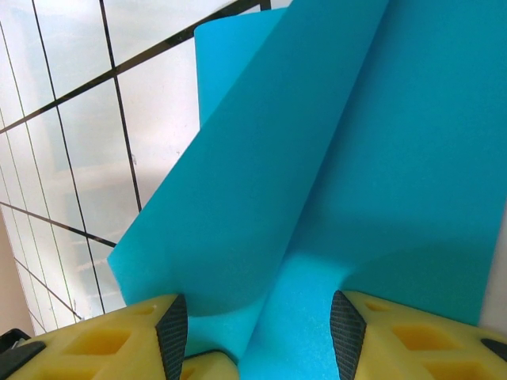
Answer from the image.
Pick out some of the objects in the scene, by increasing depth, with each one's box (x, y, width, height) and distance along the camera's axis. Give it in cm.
- blue paper sheet: [196, 1, 311, 378]; 7.4 cm
- blue paper sheet: [109, 0, 278, 358]; 8.4 cm

